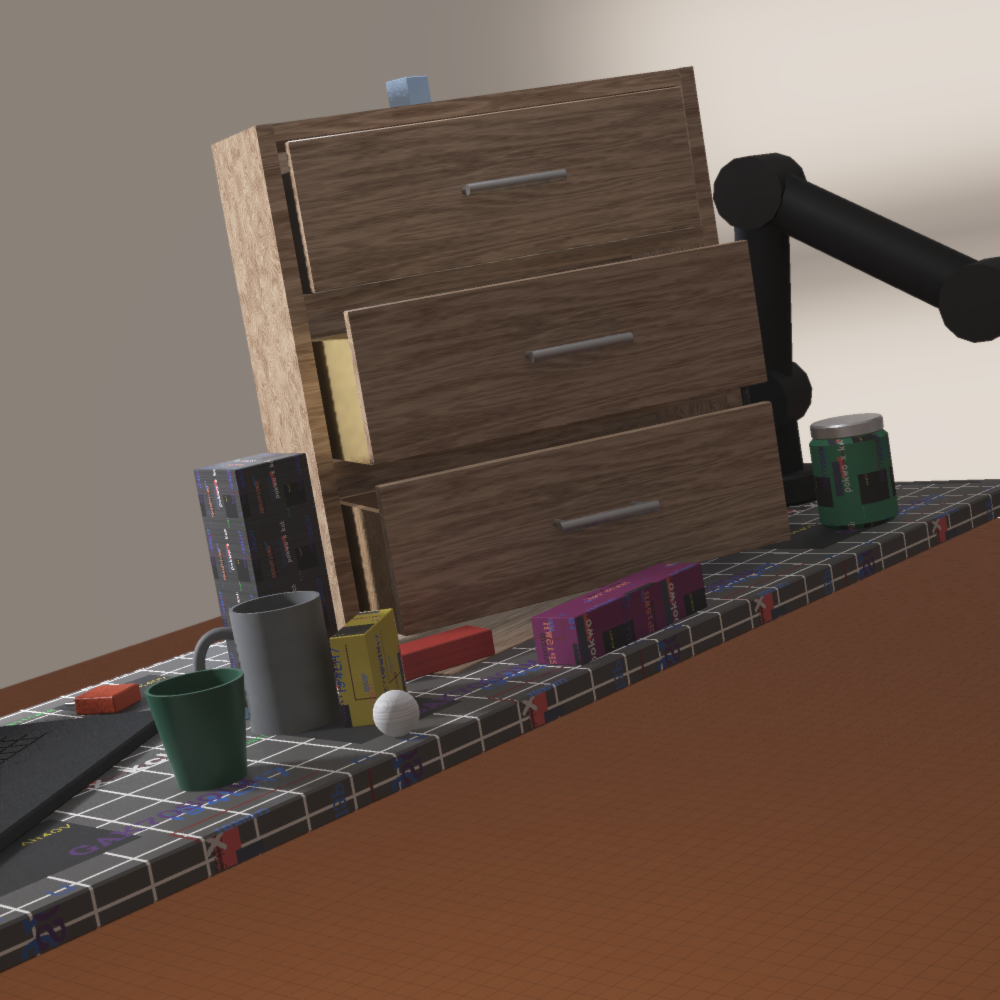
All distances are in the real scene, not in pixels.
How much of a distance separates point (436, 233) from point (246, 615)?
1.535 feet

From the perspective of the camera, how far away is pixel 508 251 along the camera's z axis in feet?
5.777

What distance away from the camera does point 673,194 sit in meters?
1.825

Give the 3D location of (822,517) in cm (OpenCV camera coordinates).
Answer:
(33.8, 1.8, 192.4)

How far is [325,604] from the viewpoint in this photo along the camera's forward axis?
5.364ft

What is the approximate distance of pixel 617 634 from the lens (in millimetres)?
1554

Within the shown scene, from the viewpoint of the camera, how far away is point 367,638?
143.2cm

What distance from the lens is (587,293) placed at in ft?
5.583

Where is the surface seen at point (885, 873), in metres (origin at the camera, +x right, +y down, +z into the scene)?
(0.711, 0.689, 3.384)

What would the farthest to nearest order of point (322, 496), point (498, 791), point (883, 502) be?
point (498, 791), point (883, 502), point (322, 496)

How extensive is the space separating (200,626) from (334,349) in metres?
5.372

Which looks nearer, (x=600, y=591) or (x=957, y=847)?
(x=600, y=591)

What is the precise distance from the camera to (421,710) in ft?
4.786

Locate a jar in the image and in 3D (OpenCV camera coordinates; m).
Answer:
(853,471), at (0.363, -0.029, 1.887)

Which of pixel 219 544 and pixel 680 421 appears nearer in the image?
pixel 219 544

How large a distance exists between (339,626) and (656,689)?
10.679ft

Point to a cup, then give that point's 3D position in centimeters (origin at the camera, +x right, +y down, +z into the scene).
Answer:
(202, 726), at (-21.4, 16.3, 131.9)

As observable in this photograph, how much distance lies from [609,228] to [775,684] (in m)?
3.141

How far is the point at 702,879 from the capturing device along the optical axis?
350.5 cm
